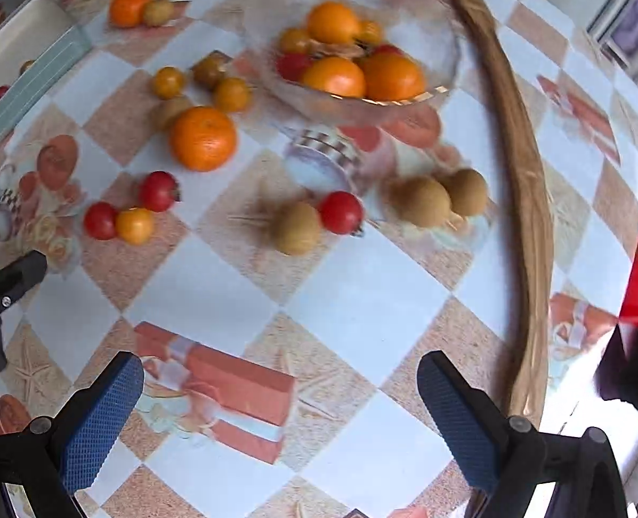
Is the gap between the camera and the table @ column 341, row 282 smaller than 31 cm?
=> yes
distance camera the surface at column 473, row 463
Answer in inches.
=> 2.6 in, roughly.
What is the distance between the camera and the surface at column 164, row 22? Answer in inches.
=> Roughly 7.6 in.
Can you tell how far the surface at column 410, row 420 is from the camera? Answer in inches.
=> 6.1 in.
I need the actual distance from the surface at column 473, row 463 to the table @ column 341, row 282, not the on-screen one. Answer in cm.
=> It's about 11.2 cm.
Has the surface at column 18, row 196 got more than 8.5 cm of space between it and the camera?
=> yes
